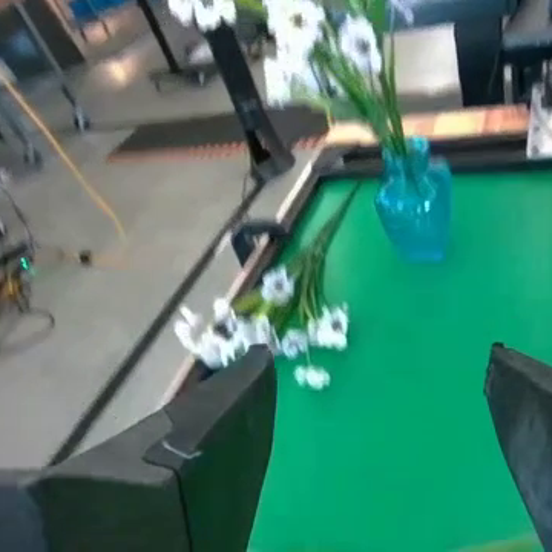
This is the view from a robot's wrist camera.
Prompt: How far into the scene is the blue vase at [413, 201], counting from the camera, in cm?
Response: 48.2 cm.

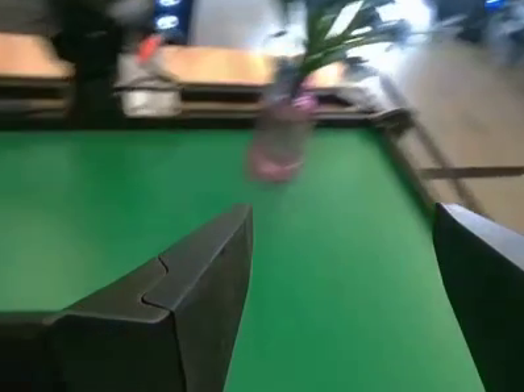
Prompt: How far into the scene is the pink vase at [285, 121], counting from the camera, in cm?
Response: 44.9 cm.

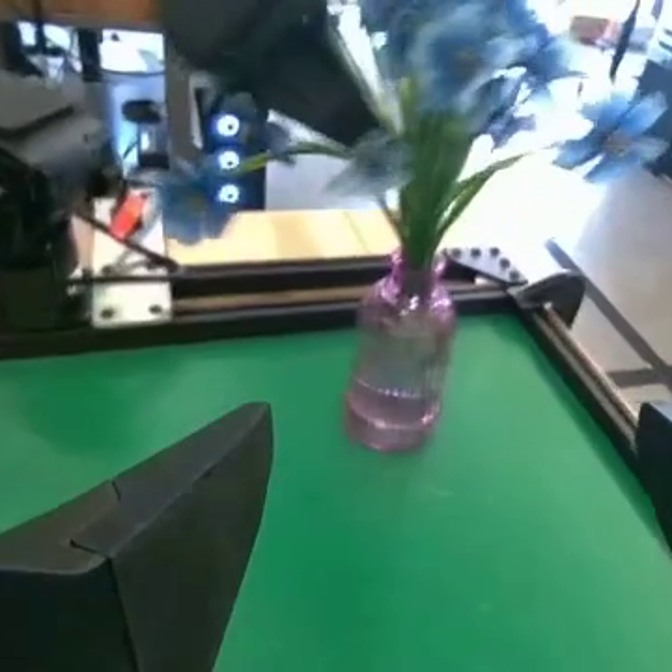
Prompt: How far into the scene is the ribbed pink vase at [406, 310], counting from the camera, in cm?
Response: 33.7 cm.

